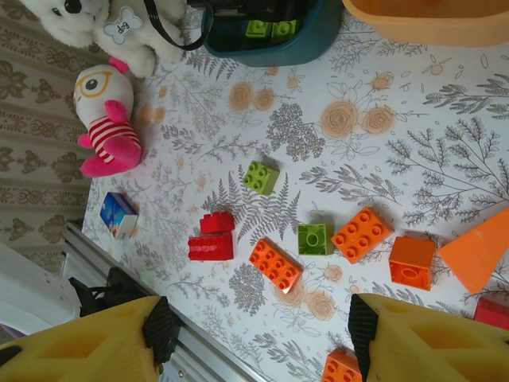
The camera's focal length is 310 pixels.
the orange oblong brick long side (cm): 6.2
object width the orange oblong brick (cm): 3.7
